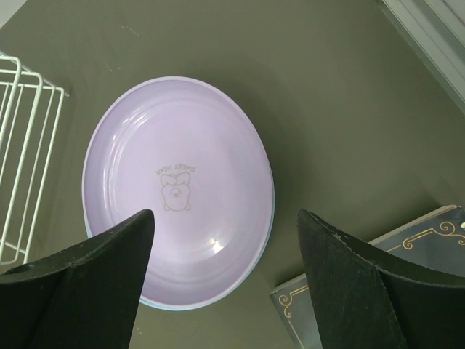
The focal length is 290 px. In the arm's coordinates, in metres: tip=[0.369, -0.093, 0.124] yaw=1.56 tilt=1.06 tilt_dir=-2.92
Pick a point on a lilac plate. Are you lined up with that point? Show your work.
Lilac plate: at (175, 150)
Spot straight below the gripper: (265, 215)
Gap right in the picture ≈ -0.088 m
Gap up in the picture ≈ 0.060 m
Picture right, in the arm's axes = (cos(yaw), sin(yaw)) = (cos(1.56), sin(1.56)) = (0.011, 1.000)
Picture up, in the arm's axes = (-sin(yaw), cos(yaw)) = (-1.000, 0.011)
Move = gap right * picture right + gap up * picture up = -0.088 * (0.011, 1.000) + 0.060 * (-1.000, 0.011) = (-0.061, -0.087) m
New position = tip + move = (0.369, -0.093) + (-0.061, -0.087) = (0.308, -0.180) m
Length of the move = sqrt((-0.061)^2 + (-0.087)^2) = 0.106 m
Lined up (within 0.02 m)? 0.106 >= 0.02, so no
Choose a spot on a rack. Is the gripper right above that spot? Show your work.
Rack: at (18, 107)
Spot straight below the gripper: (265, 215)
Gap right in the picture ≈ -0.345 m
Gap up in the picture ≈ 0.142 m
Picture right, in the arm's axes = (cos(yaw), sin(yaw)) = (cos(1.56), sin(1.56)) = (0.011, 1.000)
Picture up, in the arm's axes = (-sin(yaw), cos(yaw)) = (-1.000, 0.011)
Move = gap right * picture right + gap up * picture up = -0.345 * (0.011, 1.000) + 0.142 * (-1.000, 0.011) = (-0.146, -0.343) m
New position = tip + move = (0.369, -0.093) + (-0.146, -0.343) = (0.223, -0.436) m
Length of the move = sqrt((-0.146)^2 + (-0.343)^2) = 0.373 m
Lined up (within 0.02 m)? 0.373 >= 0.02, so no
